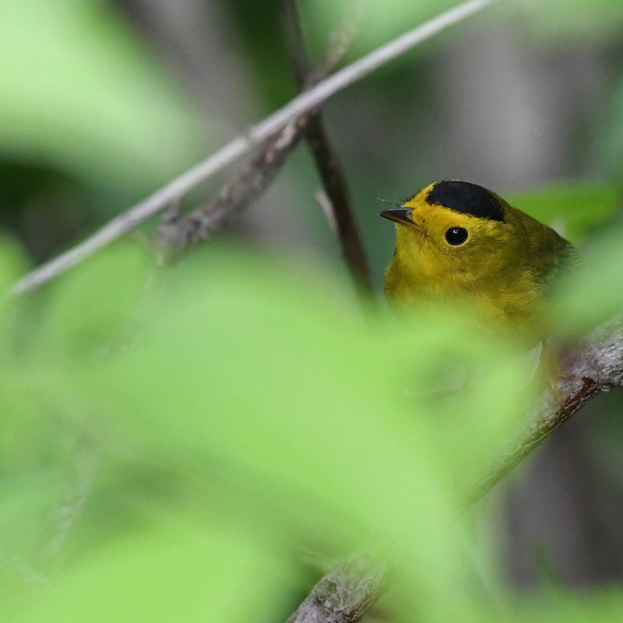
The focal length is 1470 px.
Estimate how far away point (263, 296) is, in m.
0.117
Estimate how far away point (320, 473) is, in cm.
11.6
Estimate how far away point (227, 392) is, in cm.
11.6
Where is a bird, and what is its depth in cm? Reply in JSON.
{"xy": [476, 258], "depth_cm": 26.7}
